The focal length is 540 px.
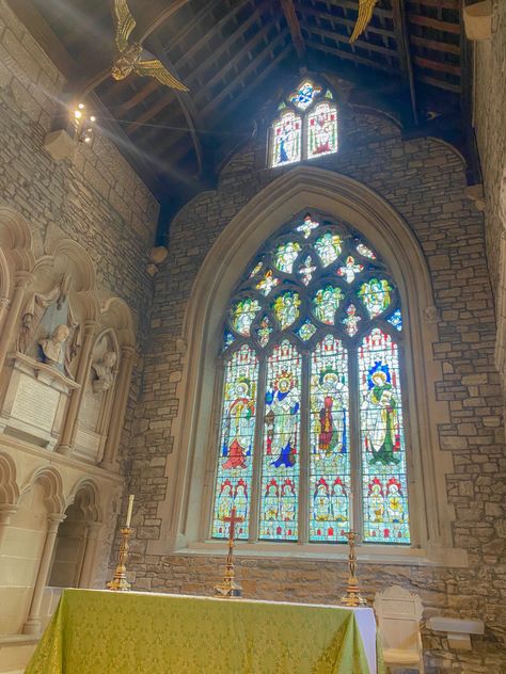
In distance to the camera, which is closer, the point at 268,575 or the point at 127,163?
the point at 268,575

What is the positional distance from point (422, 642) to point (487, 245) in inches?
163

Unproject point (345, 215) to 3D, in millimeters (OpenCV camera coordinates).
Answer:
(1290, -1692, 7488)

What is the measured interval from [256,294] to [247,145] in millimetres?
2538

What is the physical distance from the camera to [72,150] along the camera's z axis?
6.09 metres

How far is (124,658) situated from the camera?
297 centimetres

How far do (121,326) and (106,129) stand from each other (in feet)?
8.83

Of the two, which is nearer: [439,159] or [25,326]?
[25,326]

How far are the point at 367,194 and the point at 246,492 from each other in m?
4.15

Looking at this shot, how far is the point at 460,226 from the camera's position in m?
6.48

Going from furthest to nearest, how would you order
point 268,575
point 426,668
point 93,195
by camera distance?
1. point 93,195
2. point 268,575
3. point 426,668

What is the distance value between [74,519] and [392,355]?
13.9ft

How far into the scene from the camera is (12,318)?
515 centimetres

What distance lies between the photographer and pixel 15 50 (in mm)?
5723

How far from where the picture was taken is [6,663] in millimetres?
4613

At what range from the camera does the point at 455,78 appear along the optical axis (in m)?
6.96

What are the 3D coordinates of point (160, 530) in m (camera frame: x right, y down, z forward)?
(-1.07, 2.24, 6.20)

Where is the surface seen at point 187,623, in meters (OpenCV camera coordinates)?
(-0.36, 1.58, 2.96)

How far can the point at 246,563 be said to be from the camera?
5.70 m

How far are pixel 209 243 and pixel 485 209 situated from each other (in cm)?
369

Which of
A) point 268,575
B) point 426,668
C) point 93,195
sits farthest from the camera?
point 93,195

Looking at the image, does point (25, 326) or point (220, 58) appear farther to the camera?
point (220, 58)

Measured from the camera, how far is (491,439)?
5.33 meters
